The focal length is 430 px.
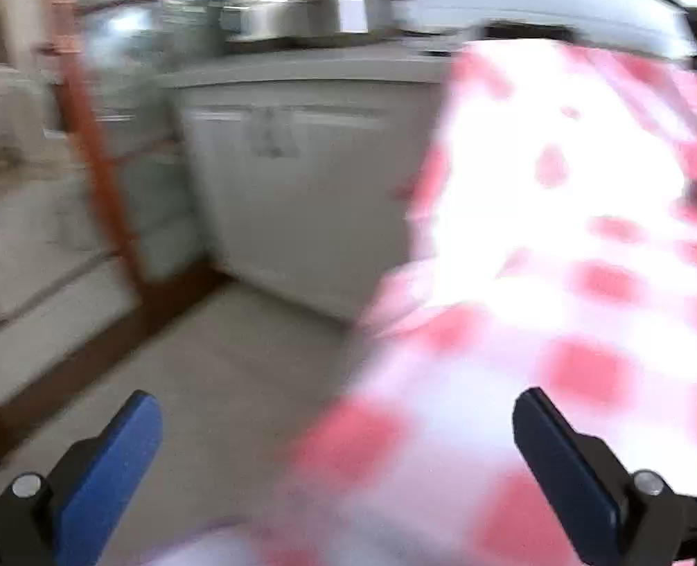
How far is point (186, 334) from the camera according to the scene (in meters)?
1.335

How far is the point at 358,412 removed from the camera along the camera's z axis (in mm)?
233

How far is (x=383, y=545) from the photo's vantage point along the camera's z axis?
177 millimetres

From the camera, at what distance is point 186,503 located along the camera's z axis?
33.19 inches

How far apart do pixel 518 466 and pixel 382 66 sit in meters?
0.683

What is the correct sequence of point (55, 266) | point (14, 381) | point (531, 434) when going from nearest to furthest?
point (531, 434) < point (14, 381) < point (55, 266)

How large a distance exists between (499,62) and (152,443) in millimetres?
377

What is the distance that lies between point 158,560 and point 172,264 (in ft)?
4.331

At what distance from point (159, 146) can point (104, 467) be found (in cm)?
141.0

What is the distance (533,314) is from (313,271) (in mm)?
891

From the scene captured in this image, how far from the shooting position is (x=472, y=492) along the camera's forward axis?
18.6cm

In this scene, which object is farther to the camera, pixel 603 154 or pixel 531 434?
pixel 603 154

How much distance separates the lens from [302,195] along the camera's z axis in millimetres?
1011

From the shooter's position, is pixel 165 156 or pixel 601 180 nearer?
pixel 601 180

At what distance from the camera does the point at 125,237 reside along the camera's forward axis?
1229 mm

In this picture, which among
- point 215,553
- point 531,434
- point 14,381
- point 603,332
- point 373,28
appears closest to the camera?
point 531,434

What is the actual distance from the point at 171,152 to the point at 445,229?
1286mm

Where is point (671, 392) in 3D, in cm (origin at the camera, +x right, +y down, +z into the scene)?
(20.9, 7.2, 21.2)

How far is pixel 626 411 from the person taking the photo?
0.685 feet

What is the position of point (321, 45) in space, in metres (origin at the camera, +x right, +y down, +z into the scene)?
(-0.069, -0.622, 0.994)

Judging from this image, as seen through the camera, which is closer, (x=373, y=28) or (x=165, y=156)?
(x=373, y=28)

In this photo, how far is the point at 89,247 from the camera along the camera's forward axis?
4.468 ft

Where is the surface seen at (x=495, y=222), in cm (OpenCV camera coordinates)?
(12.0, -4.9, 33.0)
